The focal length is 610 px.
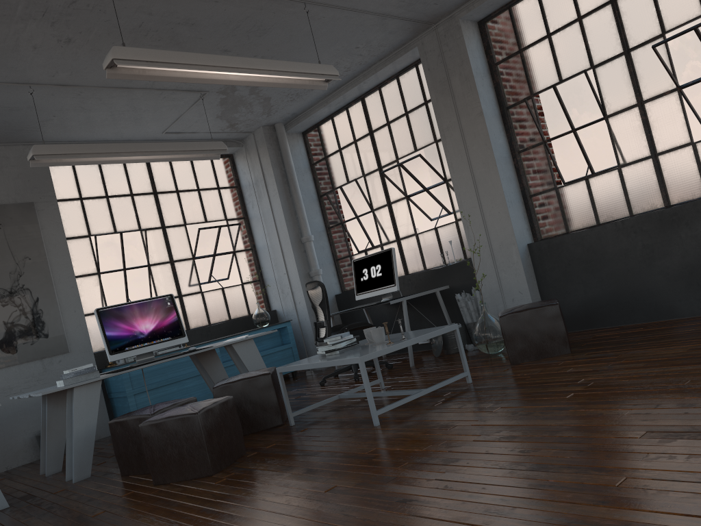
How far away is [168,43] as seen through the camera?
201 inches

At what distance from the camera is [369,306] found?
6.32 m

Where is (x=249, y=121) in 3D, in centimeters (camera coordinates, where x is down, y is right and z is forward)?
(-199, -127, 761)

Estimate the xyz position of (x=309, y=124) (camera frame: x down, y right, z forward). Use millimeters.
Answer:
(-2059, -542, 8068)

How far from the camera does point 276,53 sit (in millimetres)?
5830

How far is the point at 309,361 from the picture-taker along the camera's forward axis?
14.4 ft

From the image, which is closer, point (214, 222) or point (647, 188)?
point (647, 188)

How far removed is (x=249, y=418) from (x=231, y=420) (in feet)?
2.38

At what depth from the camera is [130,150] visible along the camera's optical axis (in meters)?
5.59

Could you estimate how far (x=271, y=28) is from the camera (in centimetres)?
529

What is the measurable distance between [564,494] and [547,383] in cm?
179

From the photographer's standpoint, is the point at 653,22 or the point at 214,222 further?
the point at 214,222

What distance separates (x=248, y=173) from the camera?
8.32 metres

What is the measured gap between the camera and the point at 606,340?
4.81m

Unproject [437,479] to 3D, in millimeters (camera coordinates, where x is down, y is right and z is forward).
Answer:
(831, 364, 2533)

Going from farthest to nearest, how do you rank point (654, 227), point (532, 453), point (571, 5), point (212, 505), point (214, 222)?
point (214, 222) > point (571, 5) > point (654, 227) > point (212, 505) > point (532, 453)

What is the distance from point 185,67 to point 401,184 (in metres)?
3.43

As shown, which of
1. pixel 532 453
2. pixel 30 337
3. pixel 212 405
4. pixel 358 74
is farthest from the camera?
pixel 358 74

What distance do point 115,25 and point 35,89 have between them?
1230 mm

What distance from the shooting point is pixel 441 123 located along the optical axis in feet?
20.4

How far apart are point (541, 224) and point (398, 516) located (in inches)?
169

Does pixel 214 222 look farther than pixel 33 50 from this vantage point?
Yes

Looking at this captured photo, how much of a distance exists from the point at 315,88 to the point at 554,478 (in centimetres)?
376
